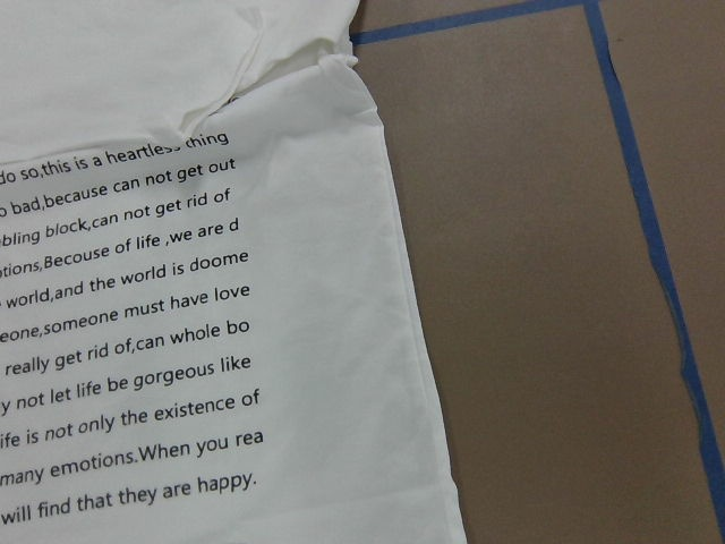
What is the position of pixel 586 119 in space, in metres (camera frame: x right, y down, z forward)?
(0.143, -0.097, 0.336)

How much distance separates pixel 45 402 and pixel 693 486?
0.38 meters

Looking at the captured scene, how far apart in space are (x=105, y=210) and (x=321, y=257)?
155mm

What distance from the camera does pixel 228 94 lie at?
0.36 meters

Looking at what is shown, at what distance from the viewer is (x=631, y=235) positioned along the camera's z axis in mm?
315

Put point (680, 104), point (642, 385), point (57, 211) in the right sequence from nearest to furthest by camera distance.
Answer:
point (642, 385) → point (680, 104) → point (57, 211)

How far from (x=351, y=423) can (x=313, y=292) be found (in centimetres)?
8.2

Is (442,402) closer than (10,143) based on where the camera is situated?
Yes

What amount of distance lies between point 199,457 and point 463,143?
256 mm

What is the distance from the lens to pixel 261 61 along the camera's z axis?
360mm

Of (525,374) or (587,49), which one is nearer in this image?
(525,374)

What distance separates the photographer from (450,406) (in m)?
0.30

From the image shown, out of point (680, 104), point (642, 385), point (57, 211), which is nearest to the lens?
point (642, 385)

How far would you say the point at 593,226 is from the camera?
31.9 centimetres

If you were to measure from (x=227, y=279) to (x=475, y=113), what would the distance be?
19.5 cm

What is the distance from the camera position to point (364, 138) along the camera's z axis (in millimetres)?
349

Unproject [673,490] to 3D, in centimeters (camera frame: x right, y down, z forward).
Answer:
(16.6, 11.8, 27.9)

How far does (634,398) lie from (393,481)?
0.469 feet

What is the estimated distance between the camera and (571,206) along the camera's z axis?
12.72 inches

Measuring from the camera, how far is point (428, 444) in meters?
0.30

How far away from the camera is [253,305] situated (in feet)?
1.09

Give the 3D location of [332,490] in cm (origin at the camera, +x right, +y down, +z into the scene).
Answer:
(-1.8, 12.6, 29.9)
